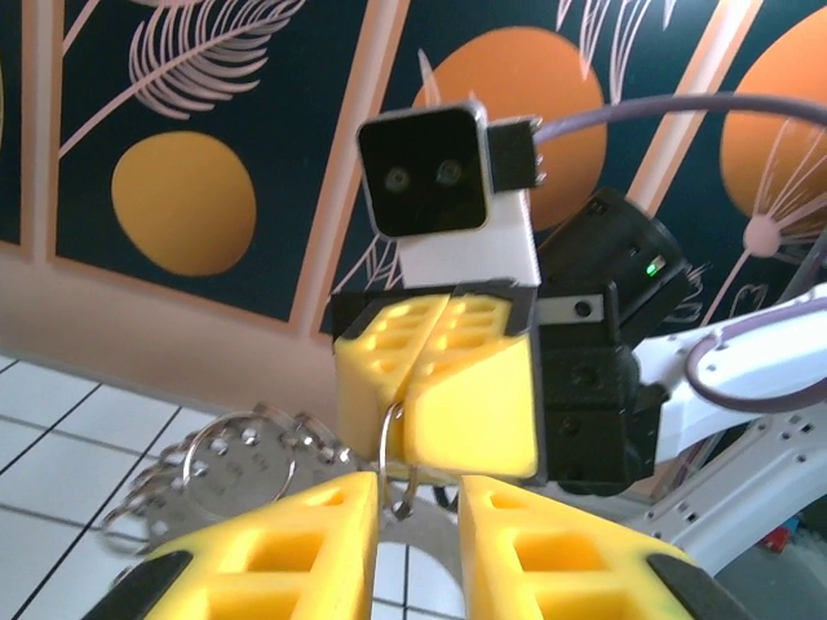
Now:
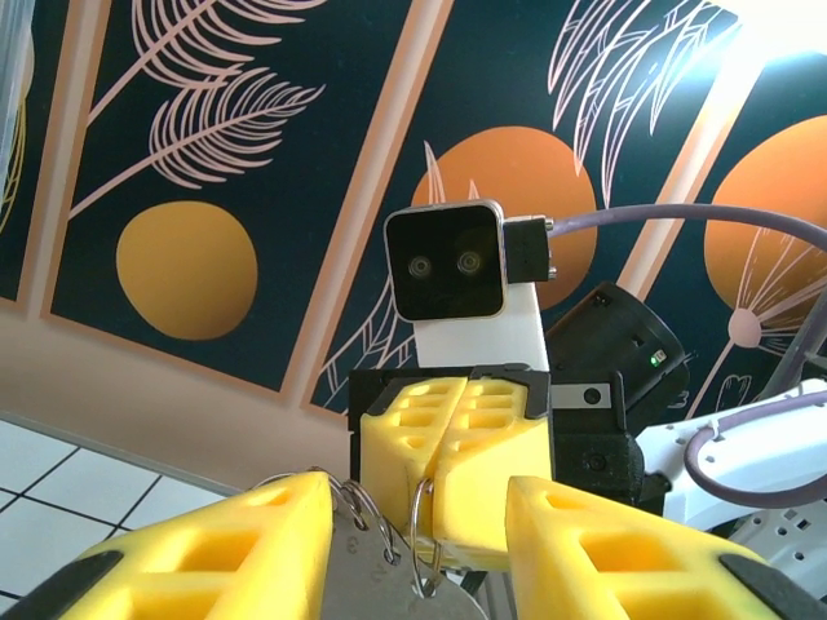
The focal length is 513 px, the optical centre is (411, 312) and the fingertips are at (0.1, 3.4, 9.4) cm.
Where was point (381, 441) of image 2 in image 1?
[354, 365]
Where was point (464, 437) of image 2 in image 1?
[439, 358]
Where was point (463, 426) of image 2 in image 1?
[439, 347]
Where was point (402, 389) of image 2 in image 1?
[380, 310]
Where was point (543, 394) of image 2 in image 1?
[526, 310]
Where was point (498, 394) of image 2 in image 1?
[479, 312]
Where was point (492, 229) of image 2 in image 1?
[472, 134]
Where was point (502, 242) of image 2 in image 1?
[484, 148]
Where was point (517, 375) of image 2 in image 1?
[501, 291]
